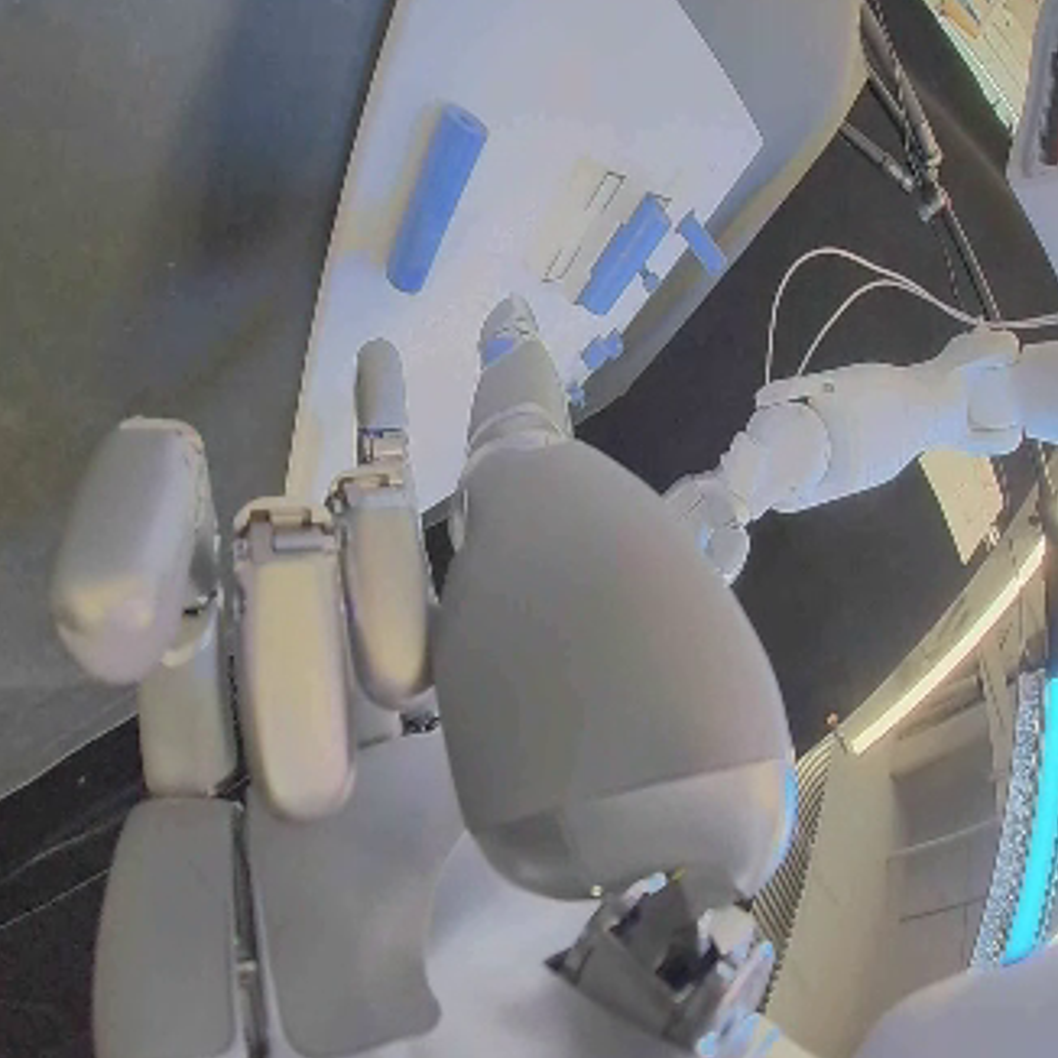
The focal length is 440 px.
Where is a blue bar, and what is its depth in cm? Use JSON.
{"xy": [455, 144], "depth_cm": 10.5}
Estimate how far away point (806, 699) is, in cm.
92.2
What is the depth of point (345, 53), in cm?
8.2
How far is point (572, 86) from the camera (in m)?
0.129
